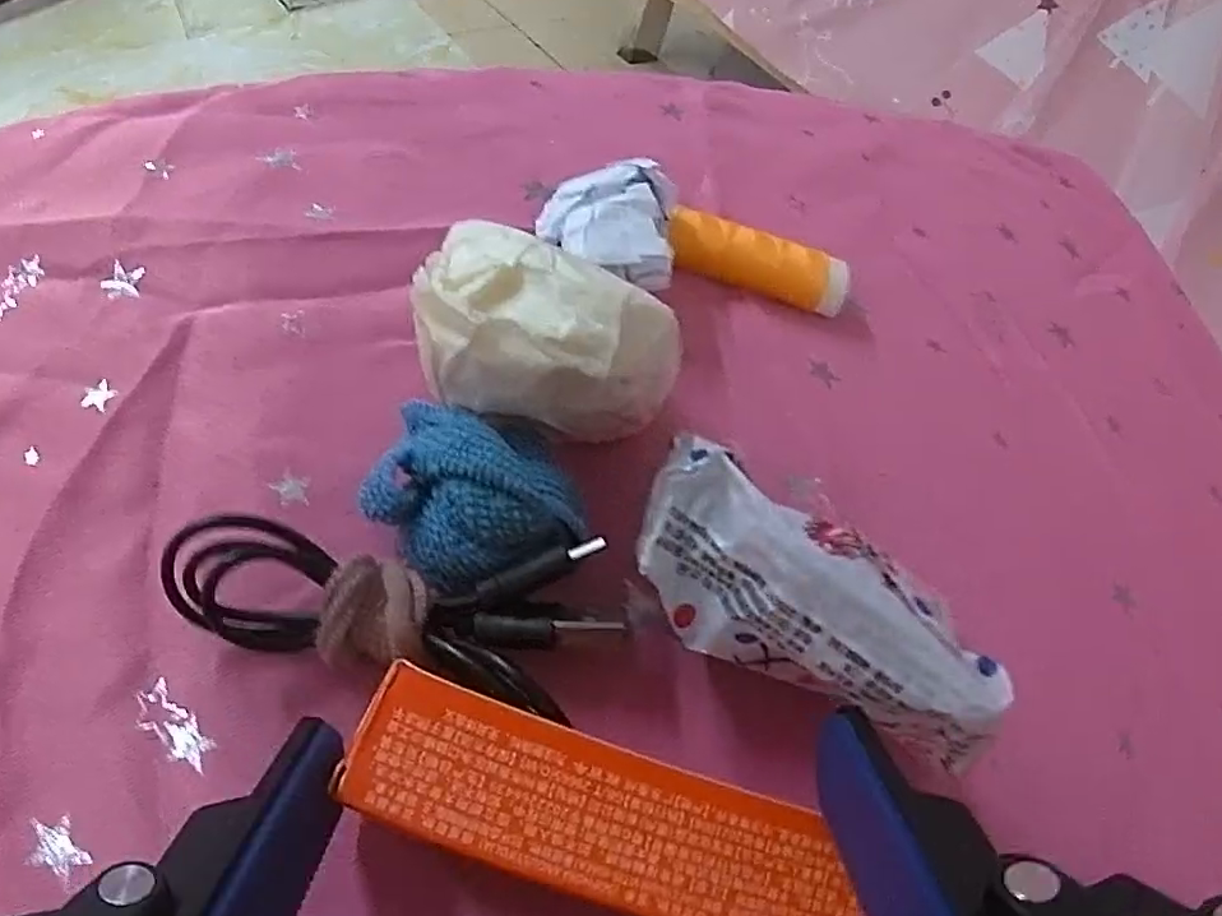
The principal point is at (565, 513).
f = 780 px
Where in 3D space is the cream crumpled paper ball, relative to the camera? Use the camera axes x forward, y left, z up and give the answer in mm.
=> (123, 5, 31)
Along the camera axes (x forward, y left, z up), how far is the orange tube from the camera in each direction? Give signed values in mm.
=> (193, -49, 70)
